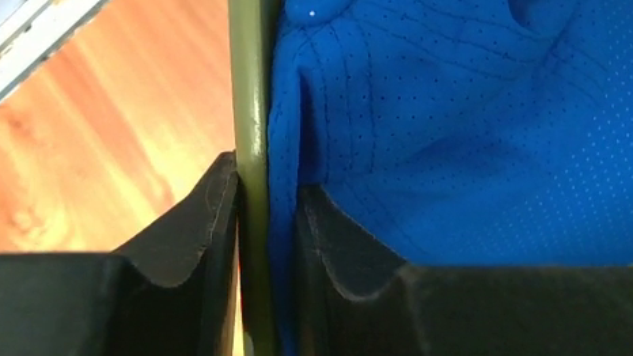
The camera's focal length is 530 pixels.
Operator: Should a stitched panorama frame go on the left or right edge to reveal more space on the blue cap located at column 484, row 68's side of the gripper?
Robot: Right
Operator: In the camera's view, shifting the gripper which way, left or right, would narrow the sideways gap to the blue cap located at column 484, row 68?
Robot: Right
